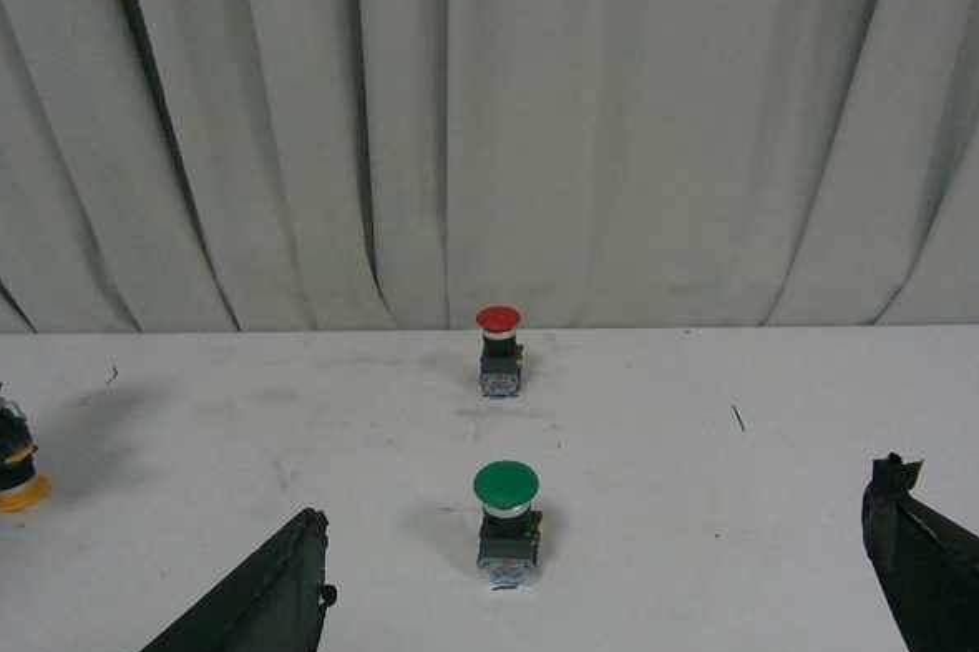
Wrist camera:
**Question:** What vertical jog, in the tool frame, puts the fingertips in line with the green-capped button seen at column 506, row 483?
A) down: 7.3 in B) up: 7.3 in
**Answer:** A)

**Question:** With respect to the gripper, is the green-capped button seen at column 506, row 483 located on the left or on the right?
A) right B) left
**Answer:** B)

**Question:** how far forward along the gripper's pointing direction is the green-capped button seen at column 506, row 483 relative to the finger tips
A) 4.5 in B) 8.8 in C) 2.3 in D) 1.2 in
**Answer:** B)

